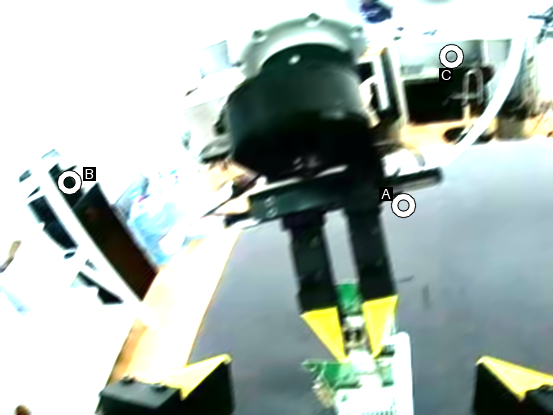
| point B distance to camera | 1.7 meters |
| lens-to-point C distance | 2.4 meters |
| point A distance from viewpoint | 0.6 meters |
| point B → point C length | 3.0 meters |
